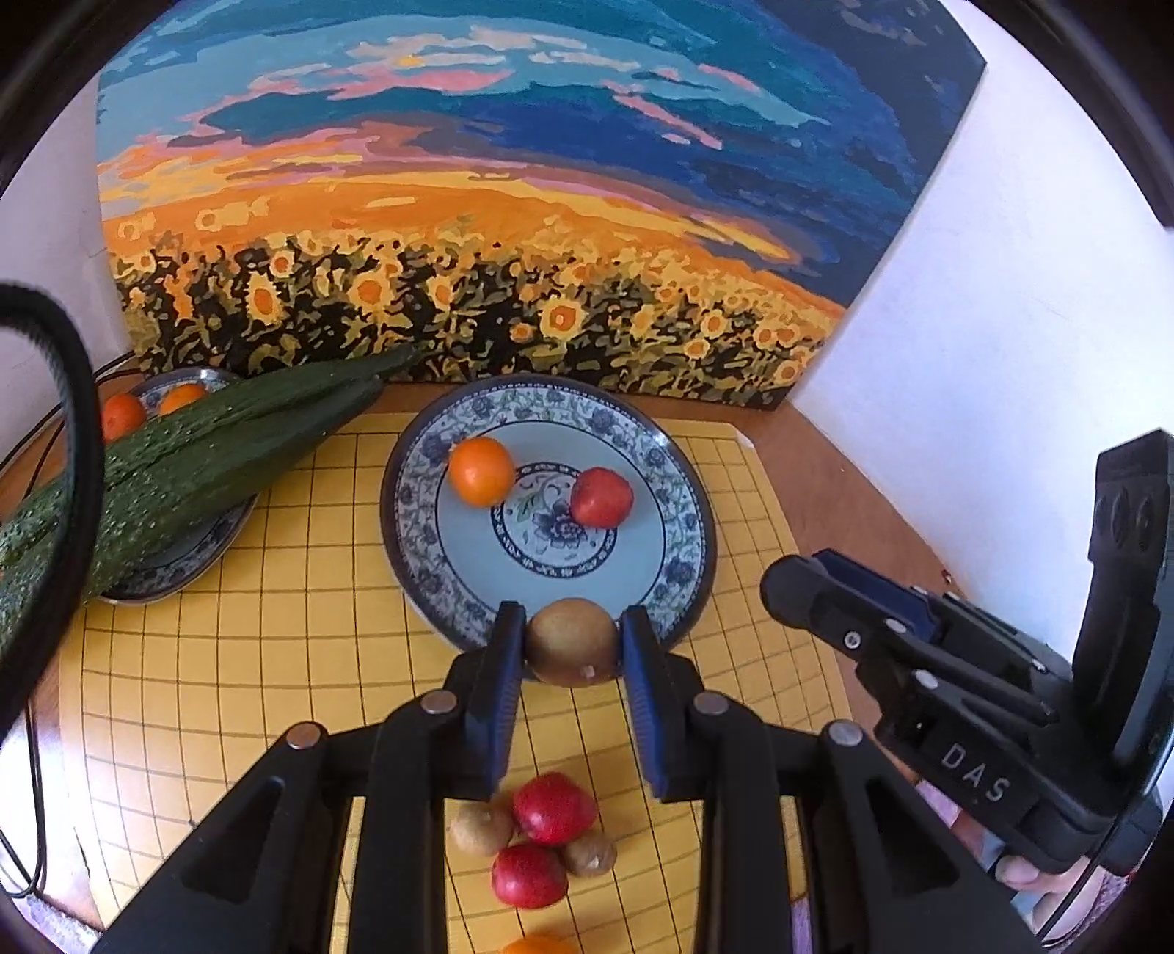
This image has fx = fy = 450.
If an editor dragged the two together until they overlapped, respecting occlusion by depth, which of the brown kiwi or the red fruit at (602, 497) would get covered?
=> the red fruit
Scanning this photo from top to bottom, which of the brown kiwi or the sunflower painting do you reach last?
=> the brown kiwi
Scanning this photo from bottom to top, which do you reach first, the red fruit at (602, 497) or the sunflower painting?
=> the red fruit
If the brown kiwi gets picked up only if it is not closer to the camera than the sunflower painting, does the brown kiwi get picked up?
=> no
